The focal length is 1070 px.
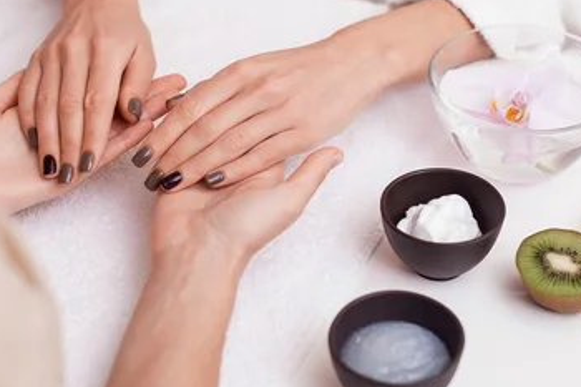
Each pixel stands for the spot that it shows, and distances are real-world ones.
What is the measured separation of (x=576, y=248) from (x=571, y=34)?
318mm

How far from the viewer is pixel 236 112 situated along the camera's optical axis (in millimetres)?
894

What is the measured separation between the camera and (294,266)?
0.82m

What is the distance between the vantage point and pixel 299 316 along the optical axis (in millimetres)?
781

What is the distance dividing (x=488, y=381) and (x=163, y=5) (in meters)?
0.56

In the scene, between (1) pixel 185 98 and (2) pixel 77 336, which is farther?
(1) pixel 185 98

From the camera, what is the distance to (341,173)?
91 cm

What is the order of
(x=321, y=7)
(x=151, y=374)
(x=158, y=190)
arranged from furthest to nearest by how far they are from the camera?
(x=321, y=7) > (x=158, y=190) > (x=151, y=374)

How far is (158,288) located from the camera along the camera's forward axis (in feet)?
2.48

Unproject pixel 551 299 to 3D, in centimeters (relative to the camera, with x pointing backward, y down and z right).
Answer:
(-77, 7, 18)

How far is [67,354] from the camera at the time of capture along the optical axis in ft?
2.47

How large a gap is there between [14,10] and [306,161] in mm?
435

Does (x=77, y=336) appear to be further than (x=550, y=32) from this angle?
No

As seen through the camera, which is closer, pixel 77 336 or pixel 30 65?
pixel 77 336

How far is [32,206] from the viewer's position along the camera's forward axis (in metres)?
0.87

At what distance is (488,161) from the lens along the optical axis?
0.88 metres

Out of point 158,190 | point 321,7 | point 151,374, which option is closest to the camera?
point 151,374

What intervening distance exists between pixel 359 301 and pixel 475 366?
10cm

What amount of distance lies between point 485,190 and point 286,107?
0.63ft

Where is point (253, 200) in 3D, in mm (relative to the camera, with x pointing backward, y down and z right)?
(-808, 5, -28)

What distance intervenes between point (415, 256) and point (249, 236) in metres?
0.12

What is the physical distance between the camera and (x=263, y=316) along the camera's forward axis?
78cm

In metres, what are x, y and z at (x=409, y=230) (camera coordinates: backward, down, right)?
(-0.80, 0.03, 0.09)
